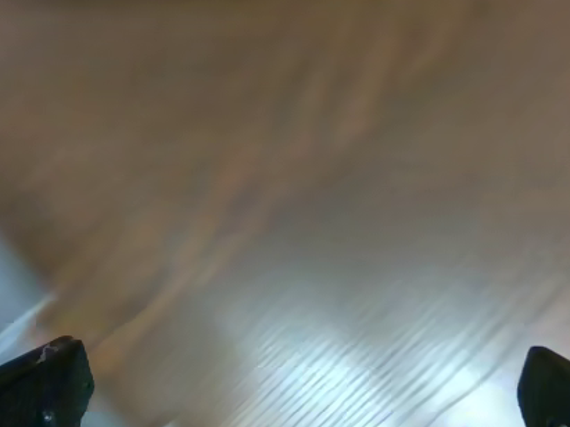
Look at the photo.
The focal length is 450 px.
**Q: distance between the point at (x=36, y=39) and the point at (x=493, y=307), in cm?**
29.3cm

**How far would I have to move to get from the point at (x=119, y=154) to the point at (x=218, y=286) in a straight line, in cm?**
9.1cm

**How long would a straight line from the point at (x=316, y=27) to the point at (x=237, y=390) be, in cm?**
21.3cm

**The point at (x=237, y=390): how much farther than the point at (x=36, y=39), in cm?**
3.6cm

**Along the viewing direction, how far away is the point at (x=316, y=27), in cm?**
23.5cm

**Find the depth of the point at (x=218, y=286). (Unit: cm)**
26.0cm

